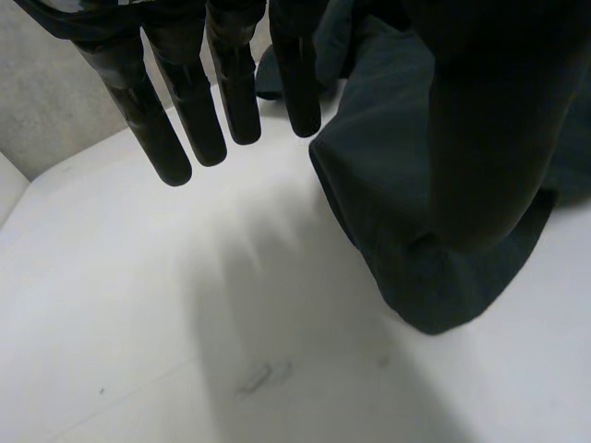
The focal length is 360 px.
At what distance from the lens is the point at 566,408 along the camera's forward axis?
0.353 ft

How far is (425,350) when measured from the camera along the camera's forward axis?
0.135m

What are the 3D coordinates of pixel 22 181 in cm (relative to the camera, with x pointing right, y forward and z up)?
(-42.8, 56.1, 6.8)

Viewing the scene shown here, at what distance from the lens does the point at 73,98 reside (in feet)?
1.859

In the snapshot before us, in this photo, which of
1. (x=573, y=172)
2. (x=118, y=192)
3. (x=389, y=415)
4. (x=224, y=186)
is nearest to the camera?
(x=389, y=415)

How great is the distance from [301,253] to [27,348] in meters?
0.192

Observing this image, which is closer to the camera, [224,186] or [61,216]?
[224,186]

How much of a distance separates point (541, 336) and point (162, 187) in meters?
0.318

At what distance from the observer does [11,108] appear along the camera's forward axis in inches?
21.47

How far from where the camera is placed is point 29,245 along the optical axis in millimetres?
371

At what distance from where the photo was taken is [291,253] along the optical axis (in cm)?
20.5

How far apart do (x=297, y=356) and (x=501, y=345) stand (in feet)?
0.255

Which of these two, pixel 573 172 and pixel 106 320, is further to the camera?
pixel 106 320

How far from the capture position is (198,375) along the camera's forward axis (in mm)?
165

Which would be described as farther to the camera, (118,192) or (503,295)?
(118,192)

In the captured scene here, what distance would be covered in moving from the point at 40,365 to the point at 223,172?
0.631 ft

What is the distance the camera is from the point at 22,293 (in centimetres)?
29.4

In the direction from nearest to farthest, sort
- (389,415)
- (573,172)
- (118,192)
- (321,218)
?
(389,415) < (573,172) < (321,218) < (118,192)

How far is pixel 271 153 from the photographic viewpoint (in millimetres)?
316

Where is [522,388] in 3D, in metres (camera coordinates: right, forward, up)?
(0.072, 0.115, -0.052)

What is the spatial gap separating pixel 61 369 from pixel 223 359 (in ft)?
0.358

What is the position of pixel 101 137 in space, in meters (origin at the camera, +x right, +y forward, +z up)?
(-0.329, 0.607, 0.146)

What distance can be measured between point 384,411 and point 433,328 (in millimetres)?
37
